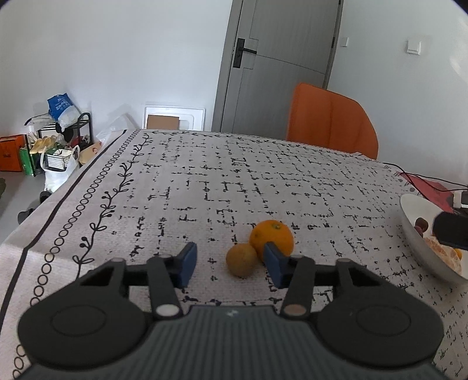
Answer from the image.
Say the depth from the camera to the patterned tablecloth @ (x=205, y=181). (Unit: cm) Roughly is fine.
~27 cm

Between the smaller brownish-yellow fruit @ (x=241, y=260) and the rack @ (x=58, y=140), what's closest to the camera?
The smaller brownish-yellow fruit

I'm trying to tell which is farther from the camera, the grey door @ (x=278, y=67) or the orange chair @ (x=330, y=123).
The grey door

